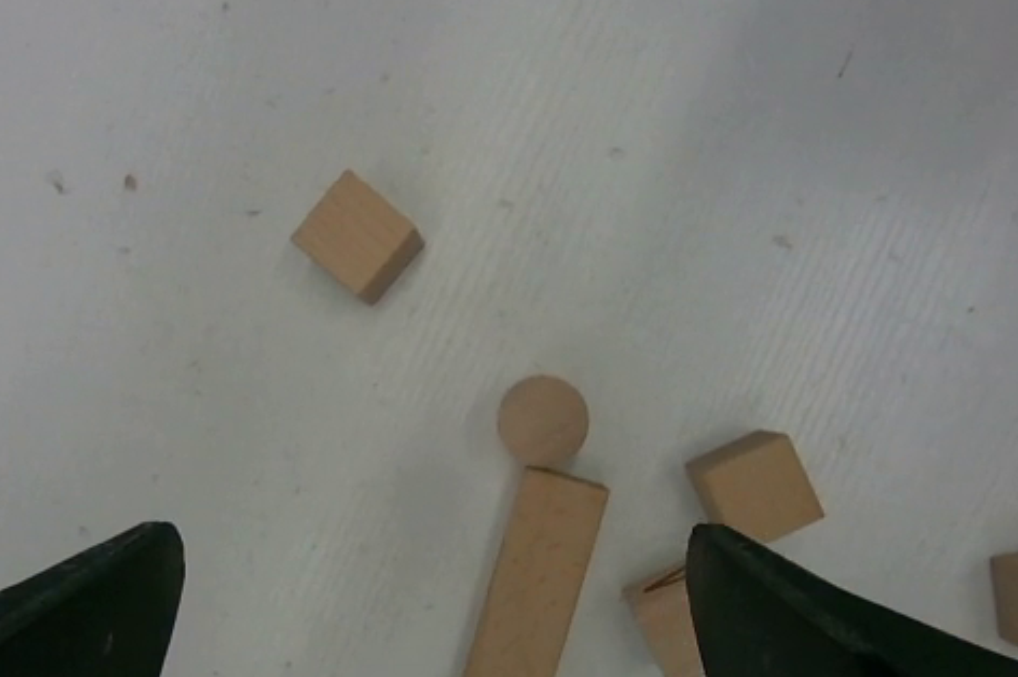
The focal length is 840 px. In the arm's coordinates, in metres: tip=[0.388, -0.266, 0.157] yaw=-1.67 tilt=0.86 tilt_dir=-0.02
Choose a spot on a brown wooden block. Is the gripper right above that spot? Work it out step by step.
Brown wooden block: at (555, 516)
Going straight down, the gripper lands at: (482, 518)
Error right in the image ≈ 0.026 m
Error up in the image ≈ 0.002 m
Image right, in the arm's axes = (cos(yaw), sin(yaw)) = (cos(-1.67), sin(-1.67)) = (-0.099, -0.995)
Image up, in the arm's axes = (-sin(yaw), cos(yaw)) = (0.995, -0.099)
Move = error right × image right + error up × image up = 0.026 × (-0.099, -0.995) + 0.002 × (0.995, -0.099) = (-0.001, -0.026) m
Target = tip + move = (0.388, -0.266) + (-0.001, -0.026) = (0.387, -0.292) m
Length of the move = √((-0.001)² + (-0.026)²) = 0.026 m
Lined up (within 0.02 m)? 0.026 ≥ 0.02, so no
